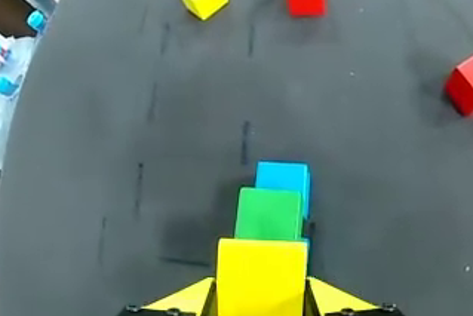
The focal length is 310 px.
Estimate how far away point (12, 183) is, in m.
0.266
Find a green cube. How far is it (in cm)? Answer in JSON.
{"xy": [269, 212], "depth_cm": 14.7}
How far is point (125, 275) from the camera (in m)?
0.215
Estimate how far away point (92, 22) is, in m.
0.301
